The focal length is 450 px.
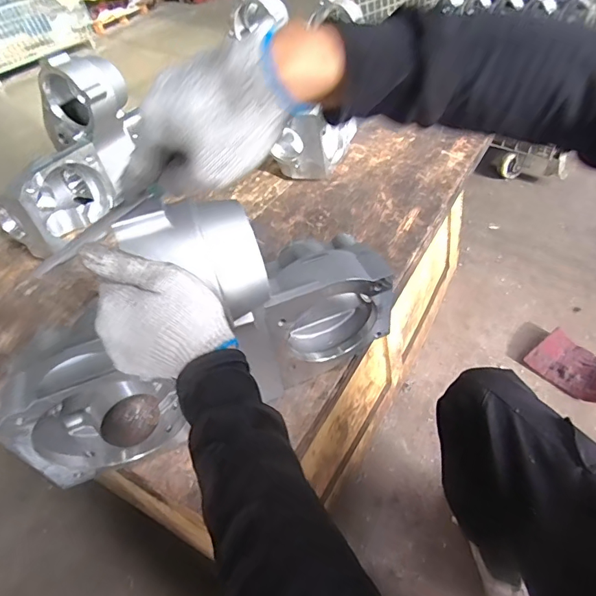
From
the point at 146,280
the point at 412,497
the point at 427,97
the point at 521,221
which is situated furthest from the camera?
the point at 521,221

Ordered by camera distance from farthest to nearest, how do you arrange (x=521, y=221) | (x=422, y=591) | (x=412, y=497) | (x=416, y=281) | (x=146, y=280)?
(x=521, y=221), (x=416, y=281), (x=412, y=497), (x=422, y=591), (x=146, y=280)

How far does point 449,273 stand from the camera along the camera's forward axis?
142.9 centimetres

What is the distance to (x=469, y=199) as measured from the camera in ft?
5.309

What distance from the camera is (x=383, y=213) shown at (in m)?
0.896

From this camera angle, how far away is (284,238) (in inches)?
35.24

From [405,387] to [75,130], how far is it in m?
0.963

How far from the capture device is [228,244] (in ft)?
1.320

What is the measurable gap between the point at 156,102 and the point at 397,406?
3.253 feet

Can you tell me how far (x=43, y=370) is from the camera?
49.1cm

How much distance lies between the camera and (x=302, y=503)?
29.4 cm

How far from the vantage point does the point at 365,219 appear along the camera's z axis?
892 millimetres

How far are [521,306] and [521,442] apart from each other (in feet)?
2.694

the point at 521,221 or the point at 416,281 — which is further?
the point at 521,221

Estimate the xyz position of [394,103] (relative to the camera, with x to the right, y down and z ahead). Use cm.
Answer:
(6.1, -12.2, 27.5)

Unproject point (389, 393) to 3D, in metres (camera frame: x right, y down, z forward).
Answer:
(0.229, 0.235, 1.117)

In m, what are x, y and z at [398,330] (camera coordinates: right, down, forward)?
(0.251, 0.078, 1.117)

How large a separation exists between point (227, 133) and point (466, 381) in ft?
1.629

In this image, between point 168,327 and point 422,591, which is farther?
point 422,591

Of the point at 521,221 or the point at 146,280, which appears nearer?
the point at 146,280

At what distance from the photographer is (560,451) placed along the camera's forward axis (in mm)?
537

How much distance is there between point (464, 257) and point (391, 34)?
1.332 meters

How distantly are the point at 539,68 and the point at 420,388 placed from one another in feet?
3.233
